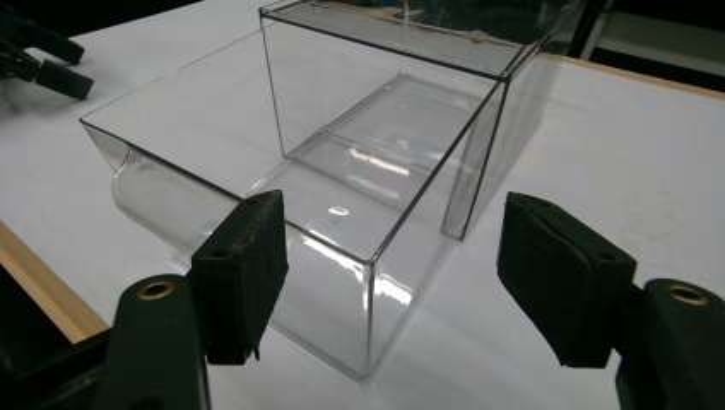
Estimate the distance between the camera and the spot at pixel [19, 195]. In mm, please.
263
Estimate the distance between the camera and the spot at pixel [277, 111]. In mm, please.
265
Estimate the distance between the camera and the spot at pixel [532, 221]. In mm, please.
84
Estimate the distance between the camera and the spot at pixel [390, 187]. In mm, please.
275
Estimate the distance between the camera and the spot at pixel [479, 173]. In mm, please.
197
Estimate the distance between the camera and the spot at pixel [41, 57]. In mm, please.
424
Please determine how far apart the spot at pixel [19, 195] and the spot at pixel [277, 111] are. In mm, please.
193
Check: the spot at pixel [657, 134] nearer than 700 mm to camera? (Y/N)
Y
